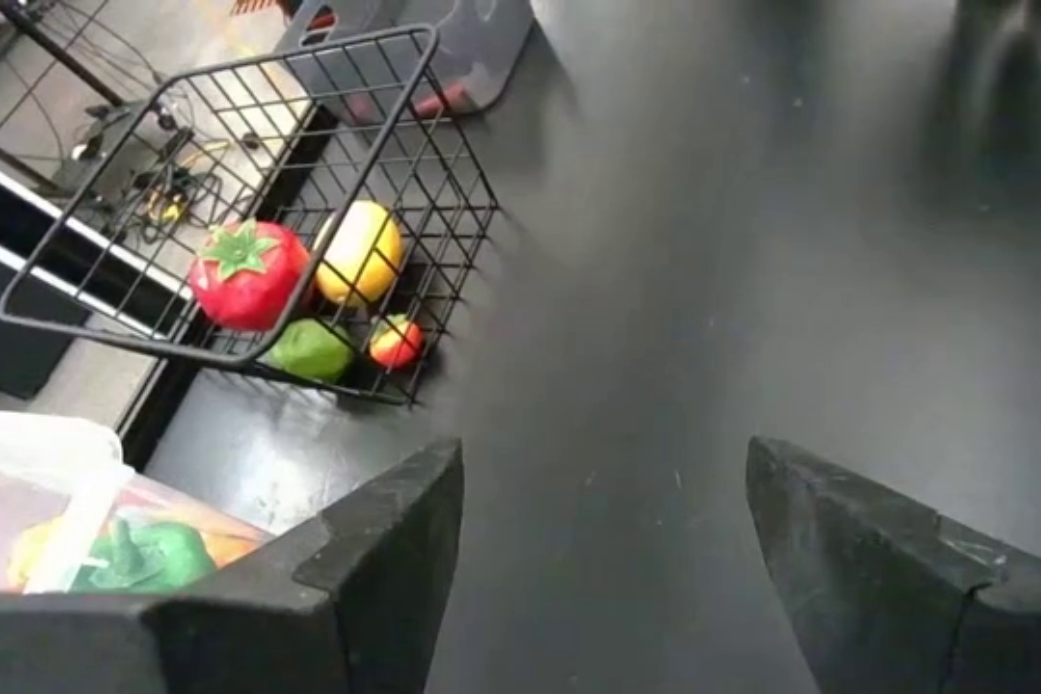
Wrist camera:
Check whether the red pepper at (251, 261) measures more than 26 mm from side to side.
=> yes
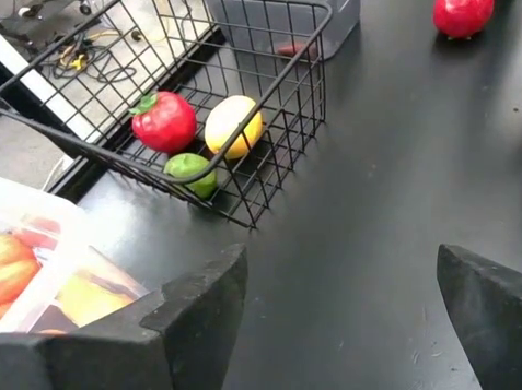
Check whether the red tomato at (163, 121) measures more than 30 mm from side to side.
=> yes
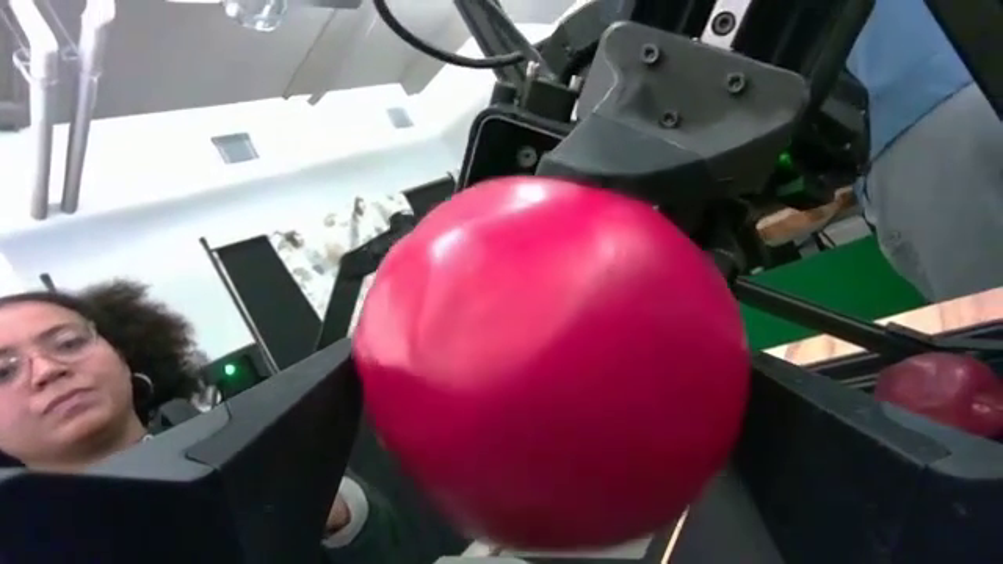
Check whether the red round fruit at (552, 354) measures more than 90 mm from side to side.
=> no
